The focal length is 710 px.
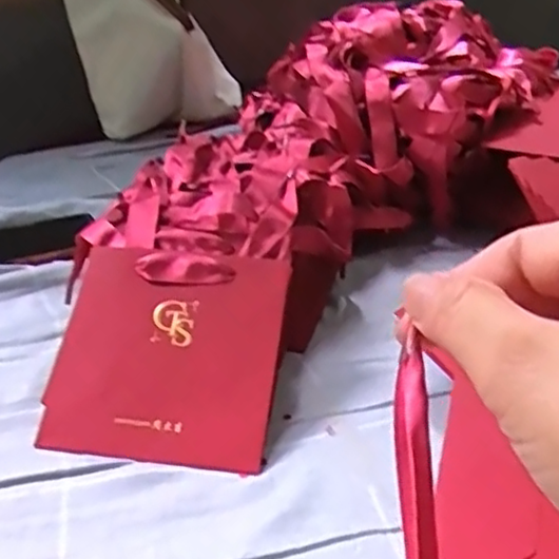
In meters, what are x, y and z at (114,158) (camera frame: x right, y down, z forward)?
(-0.199, -0.146, 0.857)

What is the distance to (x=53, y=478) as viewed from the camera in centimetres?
41.1

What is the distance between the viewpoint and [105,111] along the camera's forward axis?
0.896m

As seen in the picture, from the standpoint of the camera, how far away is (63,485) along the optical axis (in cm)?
40.6

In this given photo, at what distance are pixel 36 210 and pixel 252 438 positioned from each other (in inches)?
14.96

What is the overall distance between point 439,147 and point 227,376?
302 mm

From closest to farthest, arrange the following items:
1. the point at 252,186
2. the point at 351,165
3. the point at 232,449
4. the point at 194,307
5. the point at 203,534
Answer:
the point at 203,534, the point at 232,449, the point at 194,307, the point at 252,186, the point at 351,165

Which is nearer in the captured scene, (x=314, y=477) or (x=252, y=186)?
(x=314, y=477)

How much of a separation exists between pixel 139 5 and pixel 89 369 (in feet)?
1.886

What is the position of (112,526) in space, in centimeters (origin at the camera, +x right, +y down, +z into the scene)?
(-8.8, 13.1, 37.9)

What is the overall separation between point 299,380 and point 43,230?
323 mm

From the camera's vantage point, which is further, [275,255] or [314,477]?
[275,255]

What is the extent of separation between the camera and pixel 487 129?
25.35 inches

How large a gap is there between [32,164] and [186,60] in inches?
9.15

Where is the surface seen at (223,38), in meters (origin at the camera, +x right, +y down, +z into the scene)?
(-0.078, -0.332, 0.977)

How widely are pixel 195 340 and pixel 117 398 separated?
0.060 meters

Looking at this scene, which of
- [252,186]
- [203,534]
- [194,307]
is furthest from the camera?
[252,186]

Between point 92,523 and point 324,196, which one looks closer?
point 92,523

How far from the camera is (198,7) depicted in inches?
36.11

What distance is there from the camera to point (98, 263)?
0.496 meters

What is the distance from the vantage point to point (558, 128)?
0.597 metres

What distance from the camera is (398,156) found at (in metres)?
0.621

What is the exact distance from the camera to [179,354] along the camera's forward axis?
0.451m
